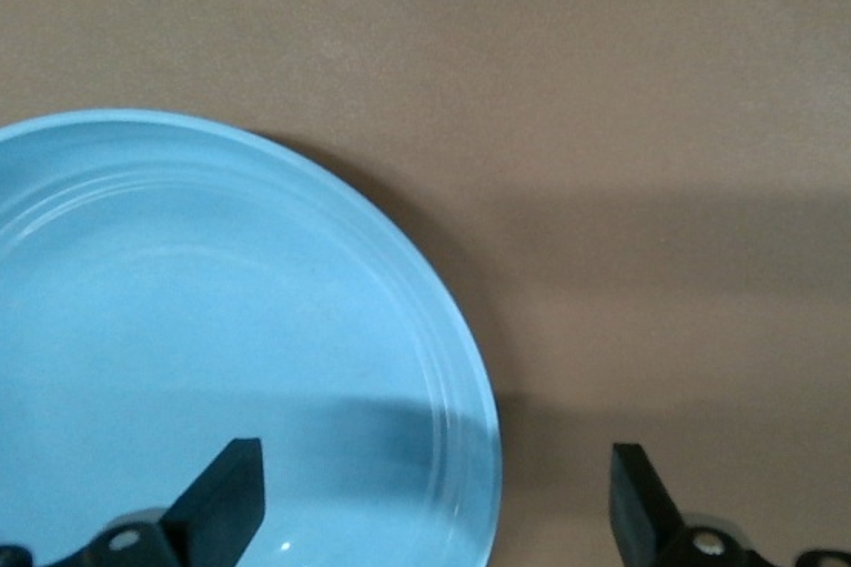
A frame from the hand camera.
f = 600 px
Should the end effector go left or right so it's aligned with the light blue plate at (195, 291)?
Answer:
Left
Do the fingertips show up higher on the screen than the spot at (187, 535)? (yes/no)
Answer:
Yes
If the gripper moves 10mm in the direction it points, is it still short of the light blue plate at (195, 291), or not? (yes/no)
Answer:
Yes
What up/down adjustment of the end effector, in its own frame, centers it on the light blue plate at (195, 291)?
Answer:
42mm up
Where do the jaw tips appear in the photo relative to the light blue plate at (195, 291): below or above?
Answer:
Below
